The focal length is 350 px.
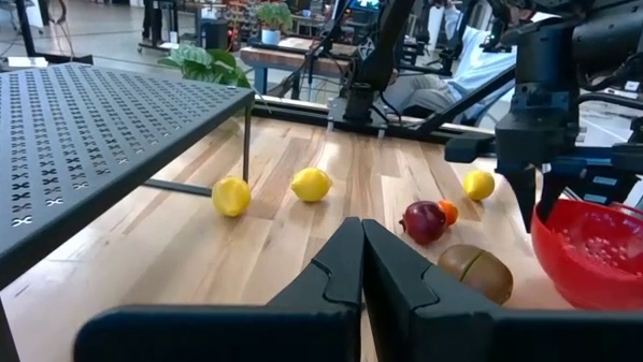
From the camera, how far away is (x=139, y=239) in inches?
13.43

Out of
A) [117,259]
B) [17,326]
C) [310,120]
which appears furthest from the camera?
[310,120]

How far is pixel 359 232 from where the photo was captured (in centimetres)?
9.2

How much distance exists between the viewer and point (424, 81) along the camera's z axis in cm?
153.2

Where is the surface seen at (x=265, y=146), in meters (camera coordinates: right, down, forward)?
(-0.096, -0.059, 0.602)

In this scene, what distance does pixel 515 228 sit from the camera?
18.33 inches

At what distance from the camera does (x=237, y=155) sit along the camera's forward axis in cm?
55.6

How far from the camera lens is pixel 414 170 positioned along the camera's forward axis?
0.590 m

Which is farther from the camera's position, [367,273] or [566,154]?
[566,154]

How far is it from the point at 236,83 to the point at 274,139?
118mm

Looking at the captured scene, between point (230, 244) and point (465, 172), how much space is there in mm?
440

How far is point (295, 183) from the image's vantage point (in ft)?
1.494

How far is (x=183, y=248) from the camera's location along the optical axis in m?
0.336

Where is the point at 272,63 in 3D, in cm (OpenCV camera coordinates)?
(-22.9, -55.2, 164.0)

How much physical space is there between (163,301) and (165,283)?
0.020 meters

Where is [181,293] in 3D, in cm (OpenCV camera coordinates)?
(-11.4, 9.2, 28.6)

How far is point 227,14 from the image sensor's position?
3488mm

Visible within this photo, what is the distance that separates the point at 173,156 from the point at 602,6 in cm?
35.8

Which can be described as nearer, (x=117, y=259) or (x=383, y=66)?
(x=117, y=259)

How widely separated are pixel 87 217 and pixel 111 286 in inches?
5.94

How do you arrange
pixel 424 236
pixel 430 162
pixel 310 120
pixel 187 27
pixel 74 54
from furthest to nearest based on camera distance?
pixel 187 27
pixel 74 54
pixel 310 120
pixel 430 162
pixel 424 236

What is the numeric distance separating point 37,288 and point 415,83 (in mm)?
1483

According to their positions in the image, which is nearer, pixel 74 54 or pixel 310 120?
pixel 310 120
